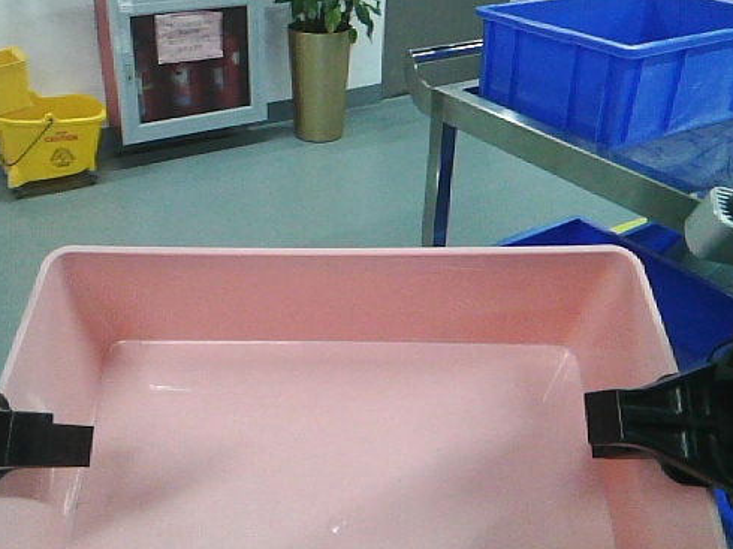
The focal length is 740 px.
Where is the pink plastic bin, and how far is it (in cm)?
(255, 415), 44.8 cm
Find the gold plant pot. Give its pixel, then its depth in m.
(319, 60), 3.319 m
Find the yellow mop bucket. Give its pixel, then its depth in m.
(44, 142), 3.054 m
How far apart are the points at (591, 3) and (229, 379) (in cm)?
133.5
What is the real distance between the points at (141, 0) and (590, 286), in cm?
295.7
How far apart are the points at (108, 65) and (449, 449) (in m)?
3.183
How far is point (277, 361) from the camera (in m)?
0.470
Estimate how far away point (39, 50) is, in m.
3.148
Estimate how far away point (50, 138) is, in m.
3.057
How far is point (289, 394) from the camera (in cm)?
45.5
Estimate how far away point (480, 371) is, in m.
0.461
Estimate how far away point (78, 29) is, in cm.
319.7
